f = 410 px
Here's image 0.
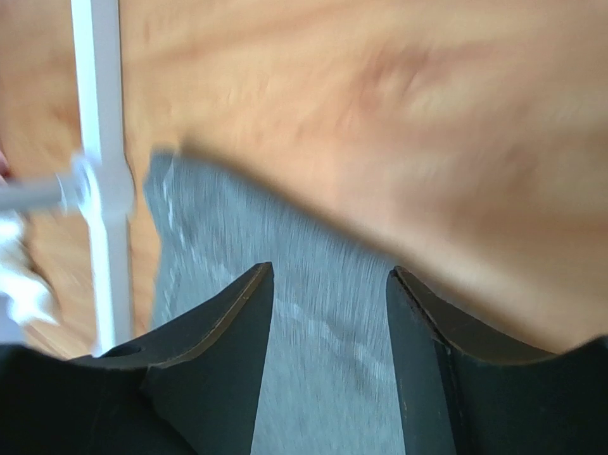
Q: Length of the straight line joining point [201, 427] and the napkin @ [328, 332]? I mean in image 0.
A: approx 14.9 centimeters
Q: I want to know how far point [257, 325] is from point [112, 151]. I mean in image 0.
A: Estimated: 26.1 centimeters.
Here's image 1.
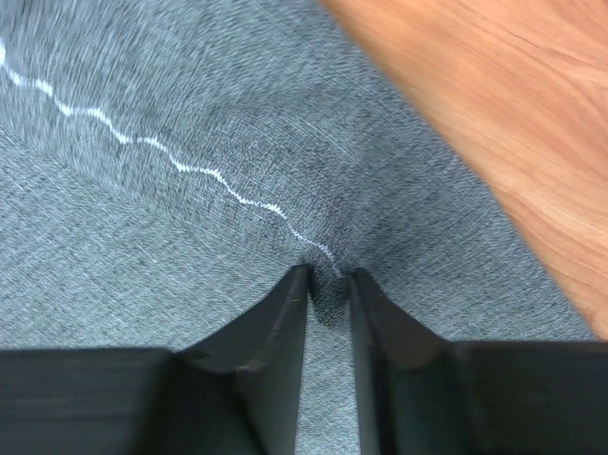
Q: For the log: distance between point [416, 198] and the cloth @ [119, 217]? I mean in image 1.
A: roughly 10.5 centimeters
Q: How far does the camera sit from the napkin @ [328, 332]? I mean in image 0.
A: I'd say 21.7 centimeters.
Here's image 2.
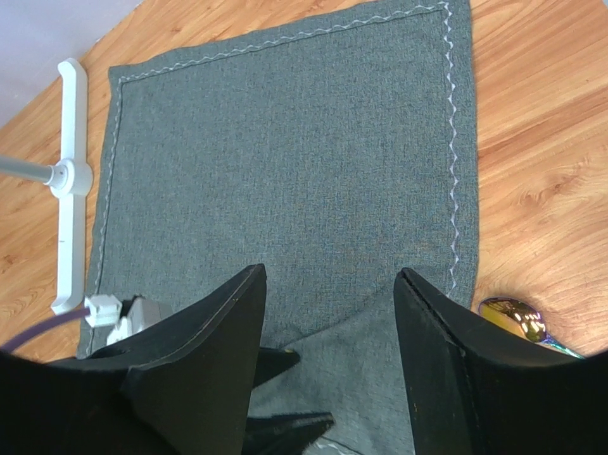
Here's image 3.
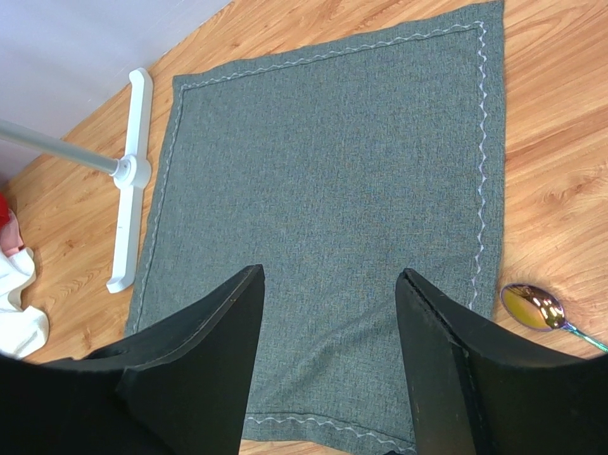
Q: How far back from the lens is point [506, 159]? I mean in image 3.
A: Roughly 37.9 centimeters from the viewpoint.
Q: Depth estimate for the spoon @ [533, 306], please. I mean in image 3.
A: Its depth is about 32.7 centimeters.
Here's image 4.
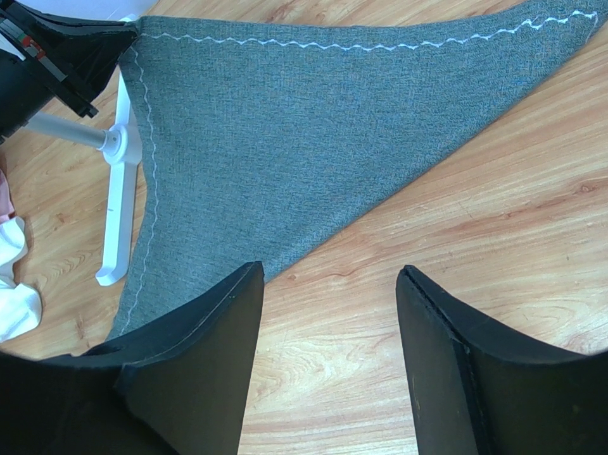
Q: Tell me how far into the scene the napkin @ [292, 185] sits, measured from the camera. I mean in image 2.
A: 43.3 centimeters, roughly.
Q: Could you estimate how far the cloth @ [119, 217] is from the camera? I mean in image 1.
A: I'd estimate 14.9 centimeters.
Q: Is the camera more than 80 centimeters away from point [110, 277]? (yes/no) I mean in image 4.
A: No.
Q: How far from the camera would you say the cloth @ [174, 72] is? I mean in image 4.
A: It's roughly 46.3 centimeters from the lens.
